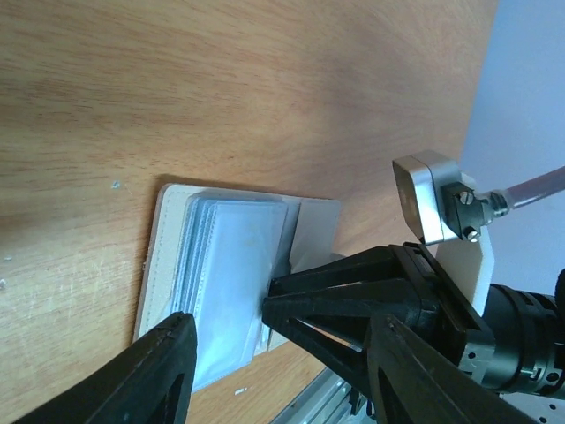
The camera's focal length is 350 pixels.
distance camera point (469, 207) Close to 15.2 centimeters.
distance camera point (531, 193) Close to 15.0 centimeters.
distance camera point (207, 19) Close to 13.5 centimeters.
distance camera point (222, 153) Close to 15.9 centimeters.
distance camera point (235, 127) Close to 16.1 centimeters.
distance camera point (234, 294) Close to 17.5 centimeters.
